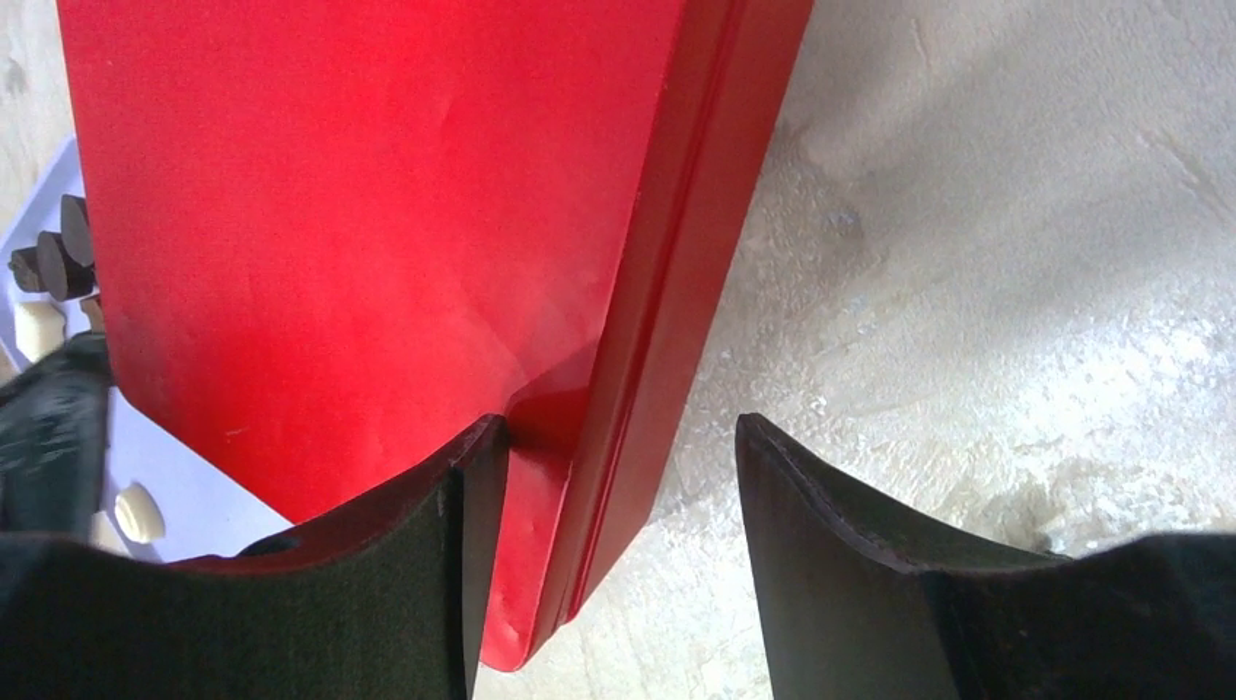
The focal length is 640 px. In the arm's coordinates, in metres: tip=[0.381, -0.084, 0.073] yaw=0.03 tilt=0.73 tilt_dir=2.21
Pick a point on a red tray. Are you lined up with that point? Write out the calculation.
Red tray: pixel (419, 190)
Going straight down, the gripper lands at: (623, 425)
Offset right in the image ≈ -0.042 m
Offset up in the image ≈ 0.053 m
Image right, in the arm's axes = (cos(yaw), sin(yaw)) = (cos(0.03), sin(0.03)) = (1.000, 0.030)
Image up, in the arm's axes = (-sin(yaw), cos(yaw)) = (-0.030, 1.000)
Move = offset right · image right + offset up · image up = -0.042 · (1.000, 0.030) + 0.053 · (-0.030, 1.000) = (-0.044, 0.052) m
Goal = tip + move = (0.381, -0.084) + (-0.044, 0.052) = (0.337, -0.032) m
Length of the move = √((-0.044)² + 0.052²) = 0.068 m
Lined up (within 0.02 m)? 0.068 ≥ 0.02, so no
